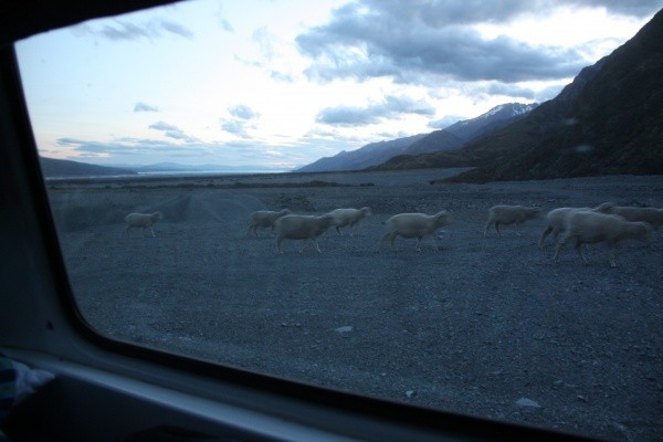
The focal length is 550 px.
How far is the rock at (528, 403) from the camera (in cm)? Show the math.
Endpoints: (516, 403), (540, 405)
True size ≈ 10.2 cm
Size in pixels = sqrt((540 - 516)^2 + (405 - 403)^2) = 24 px
Distance = focal length * true size / size in pixels = 550 * 10.2 / 24 = 233.8 cm
